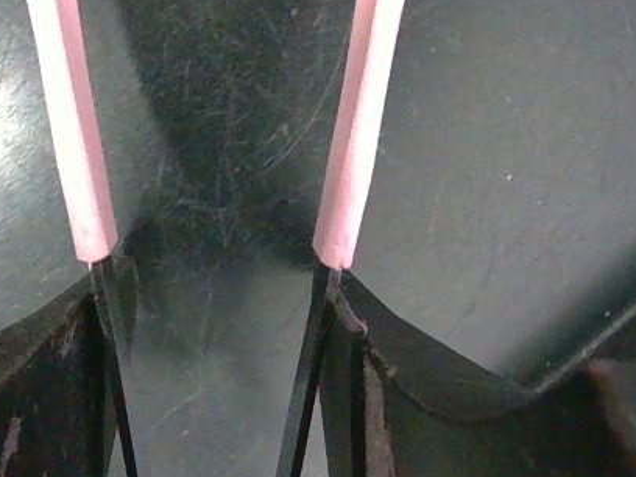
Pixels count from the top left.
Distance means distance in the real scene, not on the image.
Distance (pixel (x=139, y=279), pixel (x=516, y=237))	8.9 centimetres.
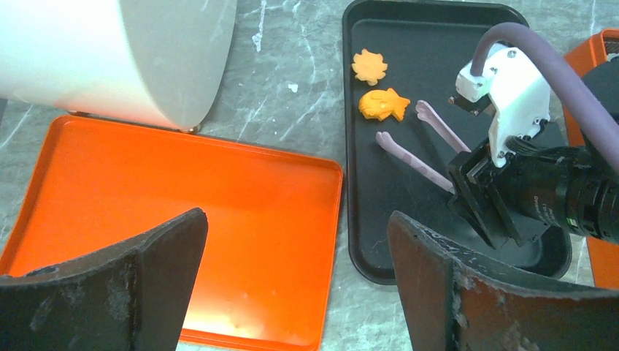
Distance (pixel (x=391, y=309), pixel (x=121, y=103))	30.9 centimetres.
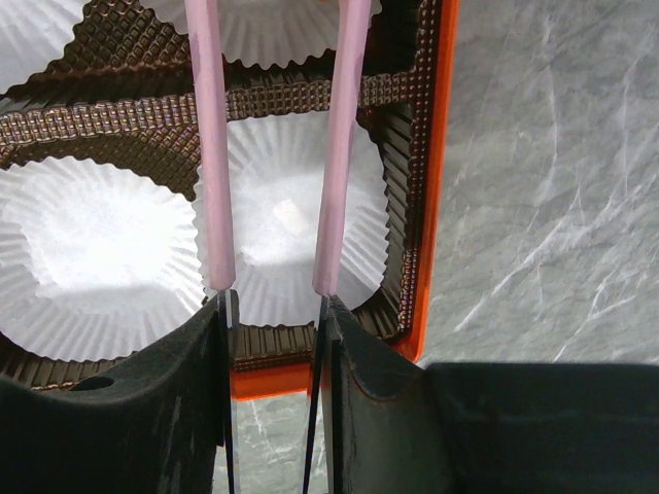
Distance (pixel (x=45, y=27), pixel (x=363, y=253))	14.1 centimetres.
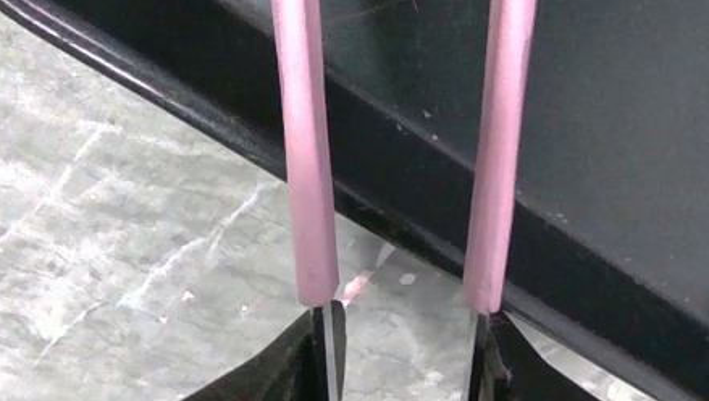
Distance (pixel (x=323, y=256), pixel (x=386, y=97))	4.3 centimetres.
